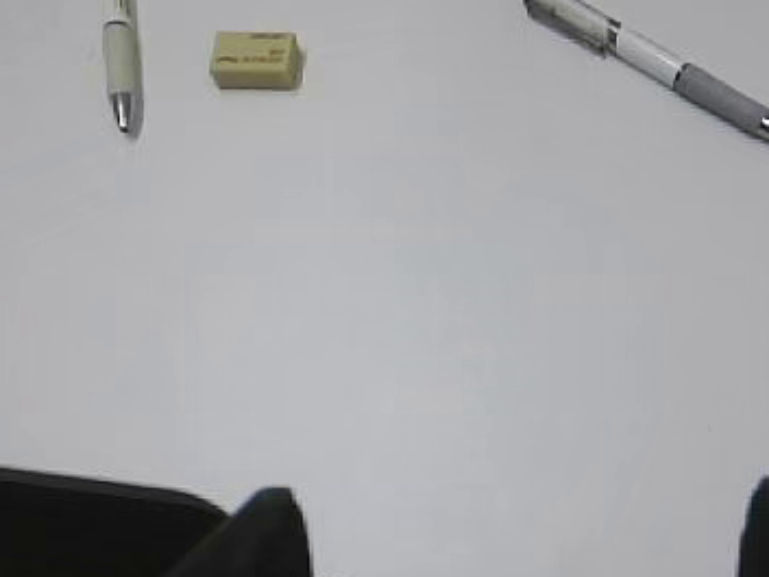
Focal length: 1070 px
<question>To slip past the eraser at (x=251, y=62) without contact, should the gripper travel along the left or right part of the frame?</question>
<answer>right</answer>
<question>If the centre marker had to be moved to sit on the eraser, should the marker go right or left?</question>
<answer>left</answer>
